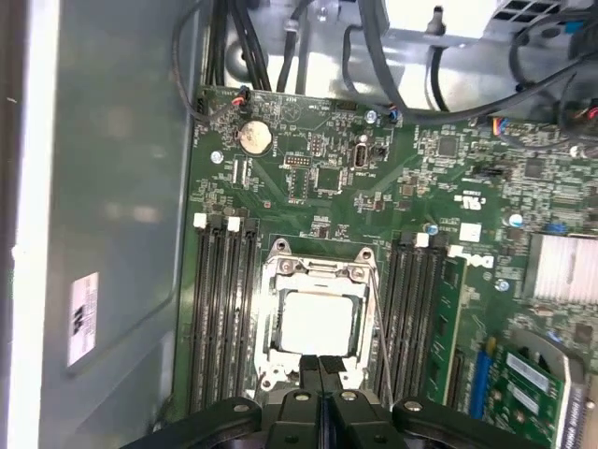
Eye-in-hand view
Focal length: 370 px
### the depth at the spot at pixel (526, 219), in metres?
The spot at pixel (526, 219) has a depth from the camera of 0.245 metres.

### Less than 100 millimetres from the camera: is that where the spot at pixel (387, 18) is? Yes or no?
no

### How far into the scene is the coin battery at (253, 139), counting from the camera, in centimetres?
From the viewpoint of this photo, the coin battery at (253, 139) is 23.2 centimetres away.

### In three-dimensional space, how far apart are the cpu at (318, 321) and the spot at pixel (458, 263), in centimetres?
The distance of the cpu at (318, 321) from the spot at pixel (458, 263) is about 9.4 centimetres.

